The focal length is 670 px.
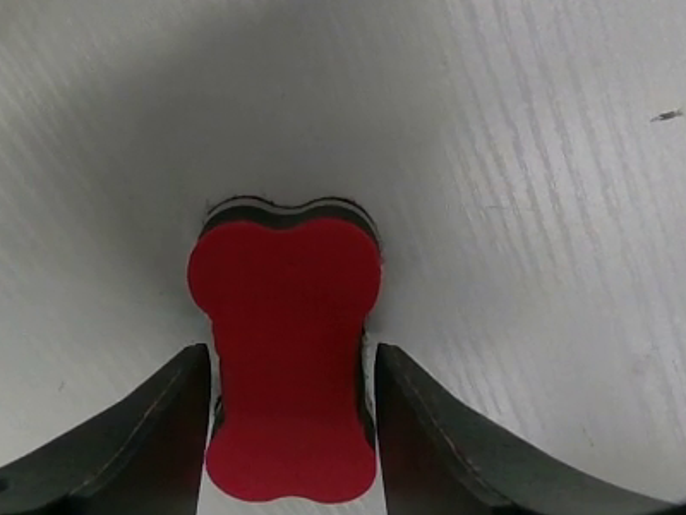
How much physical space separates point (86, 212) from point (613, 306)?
0.12m

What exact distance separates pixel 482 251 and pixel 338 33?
5.6cm

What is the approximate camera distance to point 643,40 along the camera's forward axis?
133 mm

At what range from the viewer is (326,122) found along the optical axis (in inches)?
5.52

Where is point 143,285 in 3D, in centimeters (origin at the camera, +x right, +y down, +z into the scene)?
(-4.8, 0.7, 15.6)

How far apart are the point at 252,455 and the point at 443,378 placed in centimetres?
4.9

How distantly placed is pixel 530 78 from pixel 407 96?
2.4 cm

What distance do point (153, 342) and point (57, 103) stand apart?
0.197 feet

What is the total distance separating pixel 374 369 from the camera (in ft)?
0.48

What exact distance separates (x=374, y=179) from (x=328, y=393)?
47mm

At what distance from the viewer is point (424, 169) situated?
143 millimetres

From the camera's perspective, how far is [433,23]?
0.434 ft

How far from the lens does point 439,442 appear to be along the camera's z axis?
0.09m

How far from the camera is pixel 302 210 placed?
140mm

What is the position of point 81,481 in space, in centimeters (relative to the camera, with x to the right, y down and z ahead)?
(-3.1, 2.6, 7.5)

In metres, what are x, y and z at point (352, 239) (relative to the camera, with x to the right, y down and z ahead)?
(0.002, -0.003, 0.131)

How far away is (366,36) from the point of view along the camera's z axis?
0.13 metres

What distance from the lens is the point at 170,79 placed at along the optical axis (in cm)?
13.7
